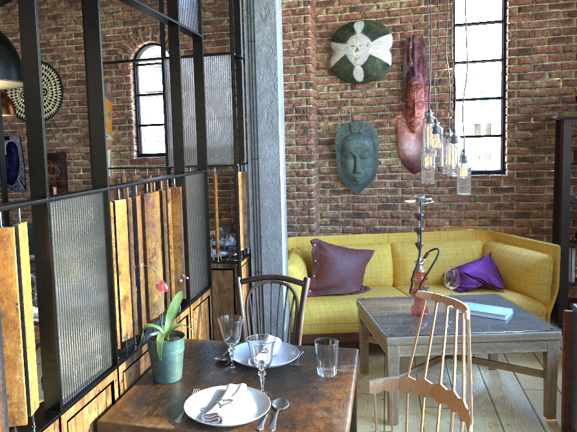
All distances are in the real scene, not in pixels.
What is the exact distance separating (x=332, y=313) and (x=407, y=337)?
1.01 m

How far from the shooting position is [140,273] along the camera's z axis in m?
2.09

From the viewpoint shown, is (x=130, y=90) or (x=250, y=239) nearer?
(x=250, y=239)

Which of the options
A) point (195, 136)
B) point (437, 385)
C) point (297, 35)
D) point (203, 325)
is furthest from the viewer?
point (297, 35)

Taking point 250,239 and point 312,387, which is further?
point 250,239

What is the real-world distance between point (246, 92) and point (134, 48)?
7.17 feet

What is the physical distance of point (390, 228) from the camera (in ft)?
16.6

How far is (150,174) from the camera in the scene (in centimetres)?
536

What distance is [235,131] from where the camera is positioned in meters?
3.38

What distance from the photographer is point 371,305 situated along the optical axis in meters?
3.67

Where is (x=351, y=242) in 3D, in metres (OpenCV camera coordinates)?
(0.52, 0.22, 4.81)

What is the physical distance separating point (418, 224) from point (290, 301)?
1.11m

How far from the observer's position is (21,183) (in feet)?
18.3

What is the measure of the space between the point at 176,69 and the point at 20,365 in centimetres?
150

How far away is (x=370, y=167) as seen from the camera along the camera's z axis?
495cm

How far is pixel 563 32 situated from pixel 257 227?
294 cm

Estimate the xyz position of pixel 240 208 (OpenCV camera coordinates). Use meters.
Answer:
(-0.30, -0.05, 3.59)

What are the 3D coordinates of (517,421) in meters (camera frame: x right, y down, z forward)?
(1.23, 1.11, 3.26)

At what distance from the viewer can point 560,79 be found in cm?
469

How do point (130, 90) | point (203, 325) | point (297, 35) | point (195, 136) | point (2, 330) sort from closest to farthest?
point (2, 330), point (203, 325), point (195, 136), point (297, 35), point (130, 90)

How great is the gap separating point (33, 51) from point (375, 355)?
11.1ft

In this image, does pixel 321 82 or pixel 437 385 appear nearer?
pixel 437 385

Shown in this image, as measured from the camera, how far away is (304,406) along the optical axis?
182 centimetres
